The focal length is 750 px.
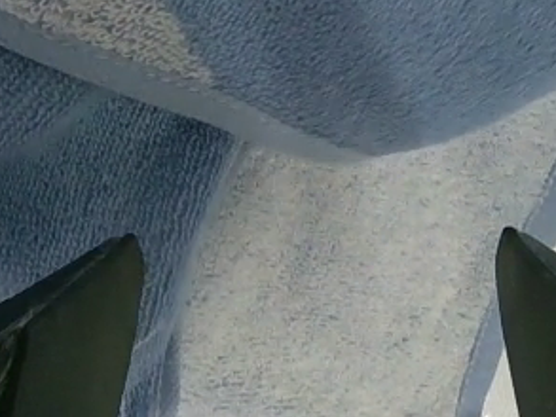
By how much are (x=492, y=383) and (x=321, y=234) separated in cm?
10.4

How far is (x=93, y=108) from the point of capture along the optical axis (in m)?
0.153

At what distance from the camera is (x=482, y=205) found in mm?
245

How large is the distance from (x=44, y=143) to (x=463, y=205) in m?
0.141

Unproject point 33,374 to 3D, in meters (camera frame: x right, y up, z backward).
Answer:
(-0.031, -0.021, -0.097)

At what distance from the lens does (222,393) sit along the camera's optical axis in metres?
0.202

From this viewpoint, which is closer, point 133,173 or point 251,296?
point 133,173

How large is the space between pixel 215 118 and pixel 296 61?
0.066ft

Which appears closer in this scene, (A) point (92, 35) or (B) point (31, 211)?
(A) point (92, 35)

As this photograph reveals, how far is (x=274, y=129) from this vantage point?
0.510 feet

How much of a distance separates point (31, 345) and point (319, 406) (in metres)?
0.140

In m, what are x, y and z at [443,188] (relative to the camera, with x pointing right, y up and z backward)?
(0.053, 0.006, -0.234)

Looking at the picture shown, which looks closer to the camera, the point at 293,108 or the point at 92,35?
the point at 92,35

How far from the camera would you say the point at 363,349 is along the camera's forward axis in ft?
0.752

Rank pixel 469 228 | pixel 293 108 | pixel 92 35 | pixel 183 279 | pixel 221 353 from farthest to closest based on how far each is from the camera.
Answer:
pixel 469 228
pixel 221 353
pixel 183 279
pixel 293 108
pixel 92 35

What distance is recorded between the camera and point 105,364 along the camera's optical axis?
0.128 m

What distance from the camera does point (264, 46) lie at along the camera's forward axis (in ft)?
0.479

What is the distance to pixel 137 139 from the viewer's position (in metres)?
0.160

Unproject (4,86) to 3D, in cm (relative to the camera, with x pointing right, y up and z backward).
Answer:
(-5.1, 2.3, -14.2)

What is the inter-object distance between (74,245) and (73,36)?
0.157 ft

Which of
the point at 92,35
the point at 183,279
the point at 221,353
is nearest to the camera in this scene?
the point at 92,35

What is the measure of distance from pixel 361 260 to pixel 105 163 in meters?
0.090

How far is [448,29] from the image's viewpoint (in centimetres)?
15.5
